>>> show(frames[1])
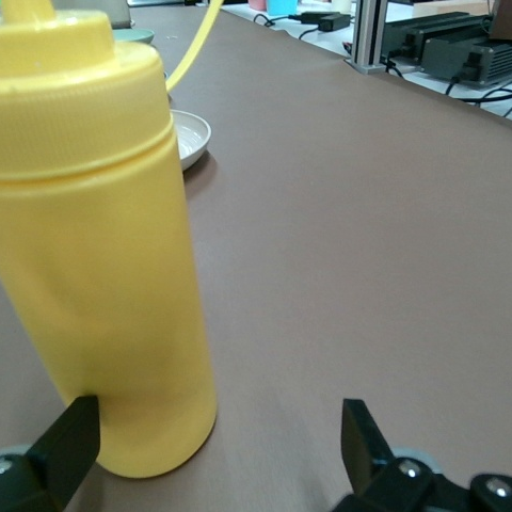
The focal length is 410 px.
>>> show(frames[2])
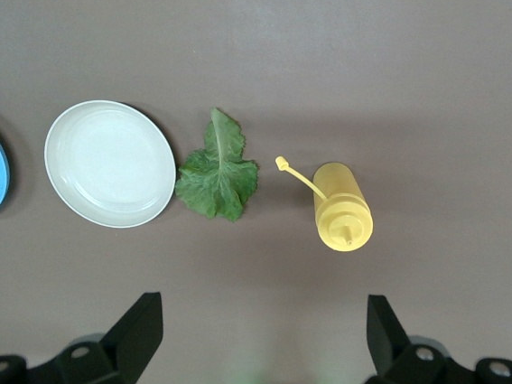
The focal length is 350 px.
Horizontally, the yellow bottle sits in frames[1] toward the left.
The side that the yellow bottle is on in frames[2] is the right.
